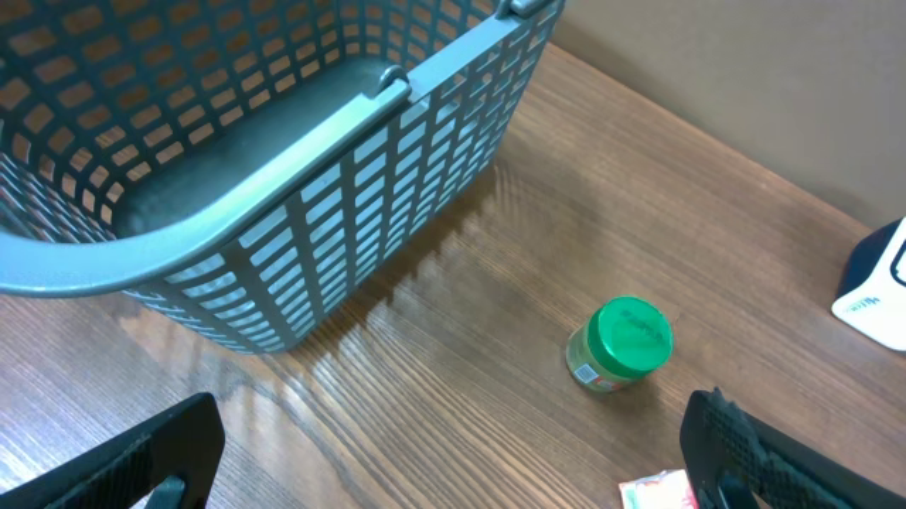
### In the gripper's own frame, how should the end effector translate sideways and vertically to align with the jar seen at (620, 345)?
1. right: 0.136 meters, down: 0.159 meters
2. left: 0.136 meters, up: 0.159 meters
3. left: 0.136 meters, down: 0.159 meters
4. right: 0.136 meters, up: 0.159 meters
1

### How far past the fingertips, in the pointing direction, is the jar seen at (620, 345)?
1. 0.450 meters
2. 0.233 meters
2

